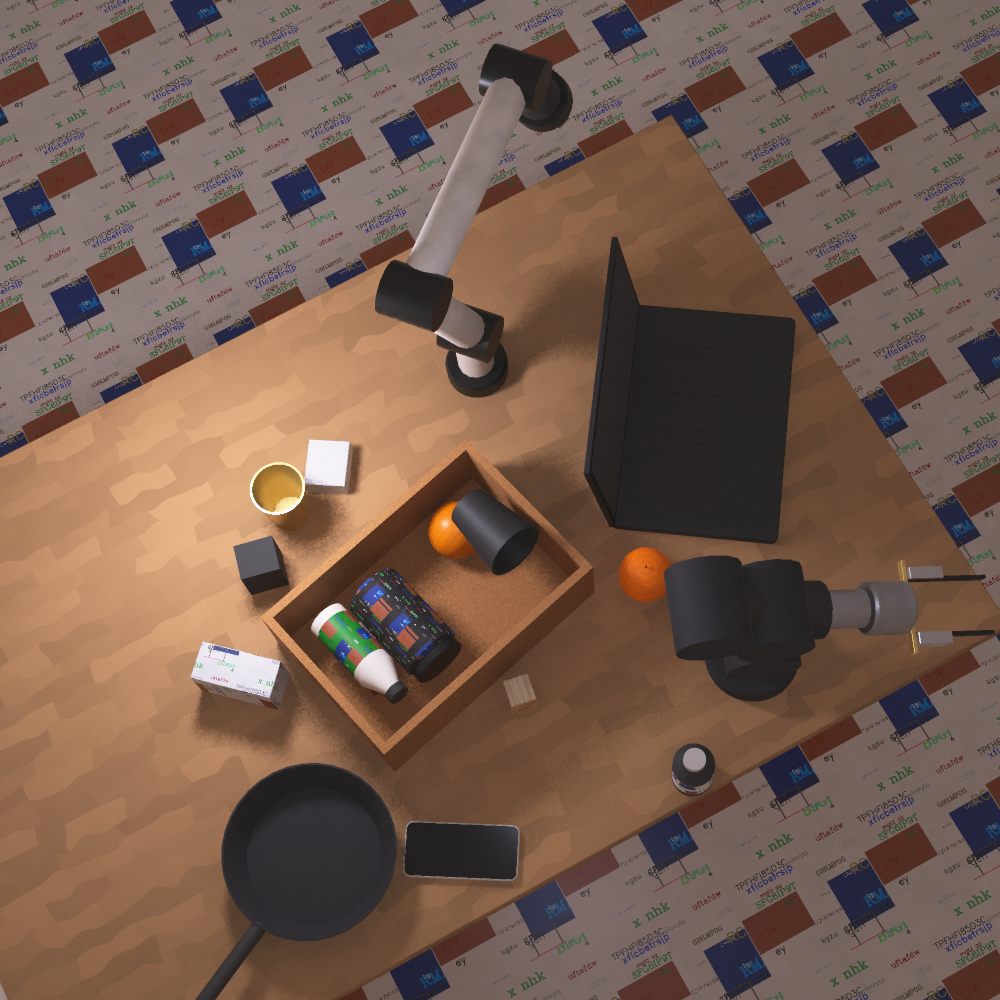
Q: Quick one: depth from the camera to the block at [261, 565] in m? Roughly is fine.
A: It's about 2.6 metres away.
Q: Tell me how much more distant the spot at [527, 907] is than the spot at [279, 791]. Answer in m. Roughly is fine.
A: Estimated 0.5 metres.
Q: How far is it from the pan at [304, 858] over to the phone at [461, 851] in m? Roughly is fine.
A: About 0.2 metres.
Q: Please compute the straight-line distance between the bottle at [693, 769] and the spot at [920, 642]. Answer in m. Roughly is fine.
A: Roughly 0.3 metres in a straight line.
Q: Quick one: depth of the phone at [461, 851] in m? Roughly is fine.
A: Maybe 2.5 metres.
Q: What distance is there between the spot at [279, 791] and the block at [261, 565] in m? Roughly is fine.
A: About 0.3 metres.
